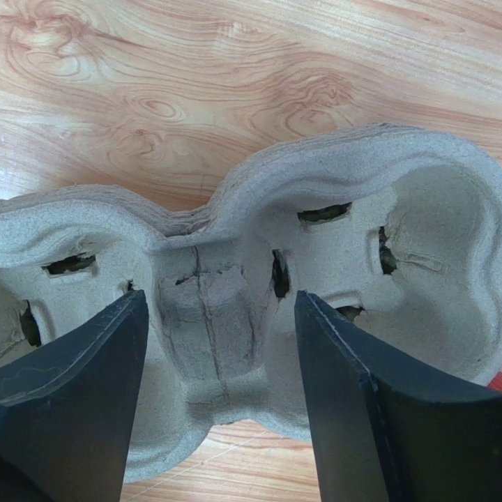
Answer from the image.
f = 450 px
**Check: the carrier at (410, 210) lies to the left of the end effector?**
No

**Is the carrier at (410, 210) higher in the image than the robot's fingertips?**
Yes.

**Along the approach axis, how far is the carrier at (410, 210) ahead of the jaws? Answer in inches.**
1.8 in forward.

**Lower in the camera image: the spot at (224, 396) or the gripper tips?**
The spot at (224, 396).

